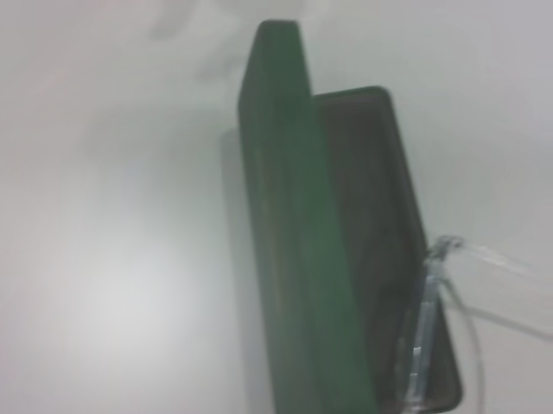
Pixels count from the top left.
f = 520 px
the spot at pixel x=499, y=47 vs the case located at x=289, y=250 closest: case located at x=289, y=250
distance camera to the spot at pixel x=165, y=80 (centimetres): 29.9
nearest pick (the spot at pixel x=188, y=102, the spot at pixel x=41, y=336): spot at pixel x=41, y=336
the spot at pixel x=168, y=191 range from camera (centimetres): 27.3
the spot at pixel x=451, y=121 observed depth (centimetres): 27.9
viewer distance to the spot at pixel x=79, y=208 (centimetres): 27.2
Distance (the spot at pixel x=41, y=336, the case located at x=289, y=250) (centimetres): 13.6
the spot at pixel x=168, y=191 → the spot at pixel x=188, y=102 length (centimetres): 5.4
